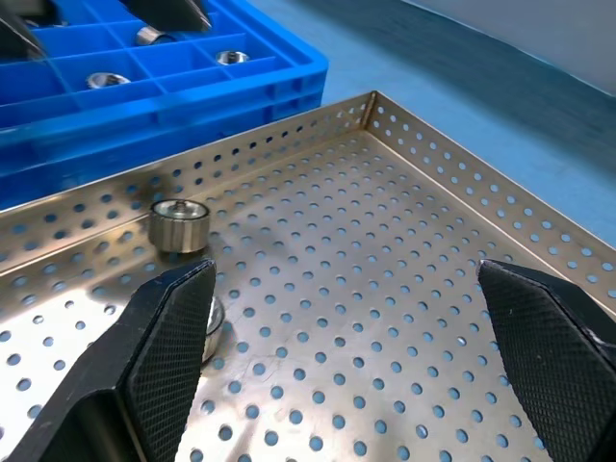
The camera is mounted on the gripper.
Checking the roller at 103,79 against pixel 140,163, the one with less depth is pixel 140,163.
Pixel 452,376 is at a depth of 21 centimeters.
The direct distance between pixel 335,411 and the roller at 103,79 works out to 29 centimeters.
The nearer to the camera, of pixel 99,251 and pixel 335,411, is pixel 335,411.
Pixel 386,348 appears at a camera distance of 22 centimeters.
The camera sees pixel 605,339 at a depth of 6 centimeters.
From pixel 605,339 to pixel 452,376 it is 17 centimeters.
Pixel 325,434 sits 18 centimeters from the camera.
